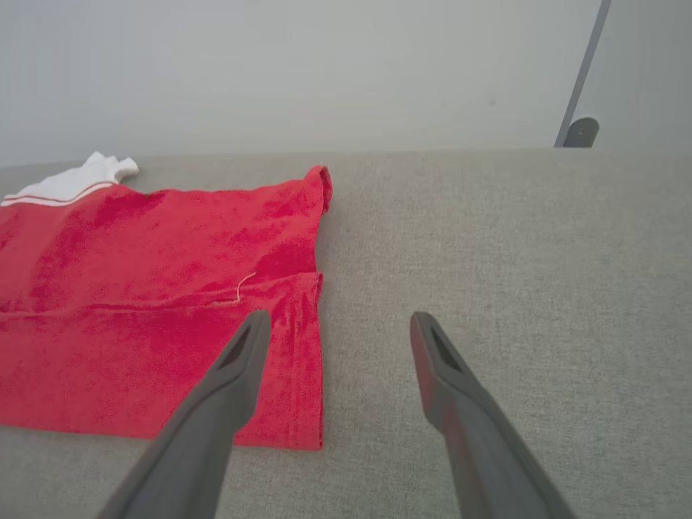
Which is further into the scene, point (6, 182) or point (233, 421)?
Point (6, 182)
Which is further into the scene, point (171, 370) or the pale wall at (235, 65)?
The pale wall at (235, 65)
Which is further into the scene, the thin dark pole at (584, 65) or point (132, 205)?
The thin dark pole at (584, 65)
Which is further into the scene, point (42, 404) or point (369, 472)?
Point (42, 404)
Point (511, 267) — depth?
25.3 cm
